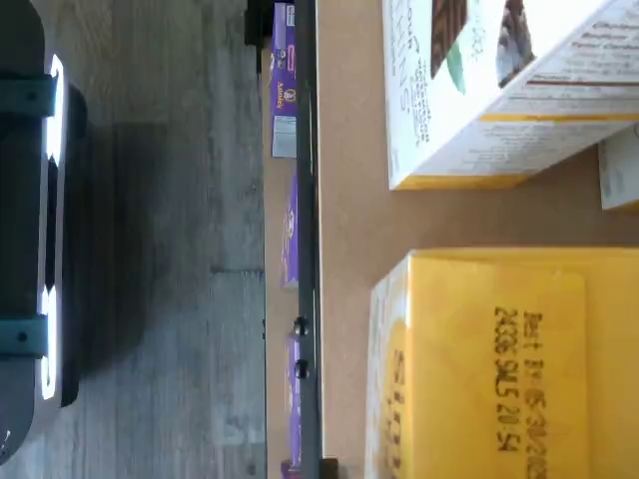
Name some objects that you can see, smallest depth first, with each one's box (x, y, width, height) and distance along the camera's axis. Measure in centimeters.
- white and yellow box: [382, 0, 257, 190], 15.0 cm
- white and yellow box: [599, 125, 40, 85], 25.2 cm
- purple box: [271, 2, 26, 156], 73.4 cm
- purple box: [287, 335, 15, 133], 73.5 cm
- purple box: [281, 174, 18, 113], 75.1 cm

